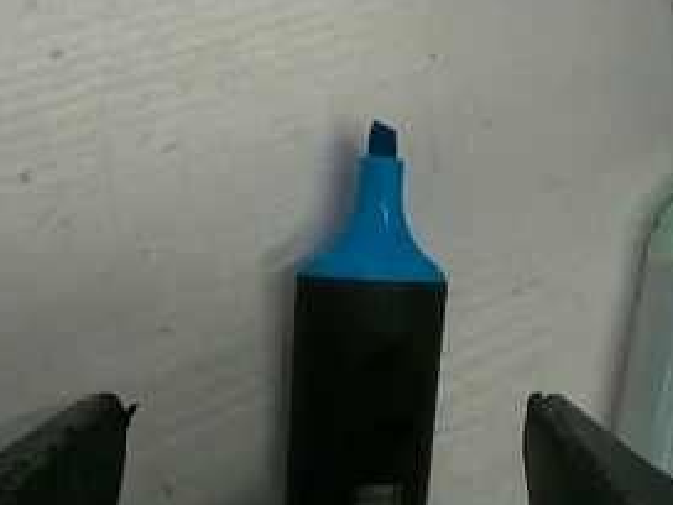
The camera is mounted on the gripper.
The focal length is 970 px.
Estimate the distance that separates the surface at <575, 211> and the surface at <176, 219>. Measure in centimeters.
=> Approximately 8 cm.
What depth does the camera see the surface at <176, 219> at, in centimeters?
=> Approximately 17 cm.
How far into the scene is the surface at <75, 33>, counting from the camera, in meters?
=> Approximately 0.16 m.
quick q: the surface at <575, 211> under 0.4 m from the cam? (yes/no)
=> Yes.
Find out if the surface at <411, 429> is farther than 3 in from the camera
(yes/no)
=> Yes.
